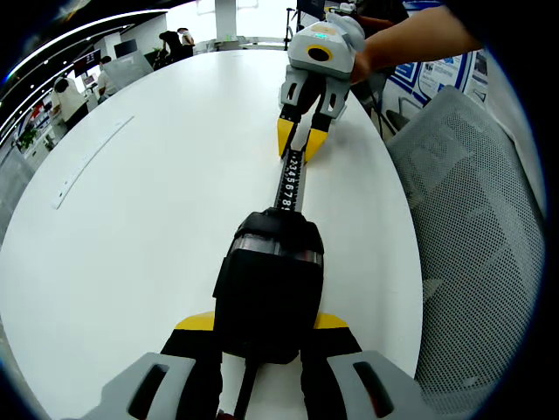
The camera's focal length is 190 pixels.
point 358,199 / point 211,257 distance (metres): 0.170
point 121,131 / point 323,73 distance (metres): 0.423
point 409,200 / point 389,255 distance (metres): 0.126
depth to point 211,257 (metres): 0.156
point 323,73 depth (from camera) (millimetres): 174
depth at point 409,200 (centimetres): 22.3
